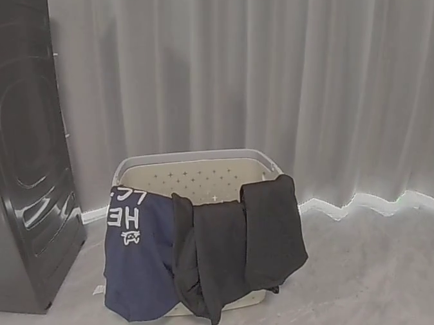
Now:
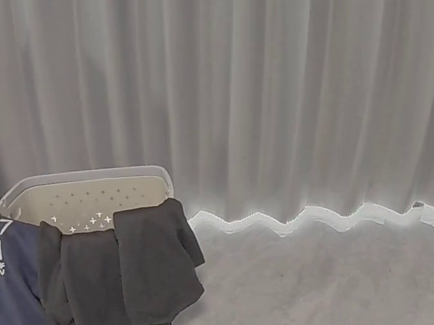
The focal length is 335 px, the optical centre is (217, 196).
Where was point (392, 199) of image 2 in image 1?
[431, 187]
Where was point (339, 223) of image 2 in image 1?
[385, 209]
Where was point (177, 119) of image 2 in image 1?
[252, 110]
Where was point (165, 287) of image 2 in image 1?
[282, 253]
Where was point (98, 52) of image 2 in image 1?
[180, 45]
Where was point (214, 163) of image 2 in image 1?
[280, 151]
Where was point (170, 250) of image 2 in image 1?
[289, 219]
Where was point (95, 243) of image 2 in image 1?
[223, 213]
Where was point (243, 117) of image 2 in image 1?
[310, 110]
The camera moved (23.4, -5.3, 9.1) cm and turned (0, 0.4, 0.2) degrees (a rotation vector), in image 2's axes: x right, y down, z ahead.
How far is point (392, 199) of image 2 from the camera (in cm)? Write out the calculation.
In image 1: (431, 187)
Lens distortion: too large to triangulate
Depth by eye ≈ 122.3 cm
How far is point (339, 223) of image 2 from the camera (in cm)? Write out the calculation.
In image 1: (385, 209)
Lens distortion: too large to triangulate
Depth by eye ≈ 123.7 cm
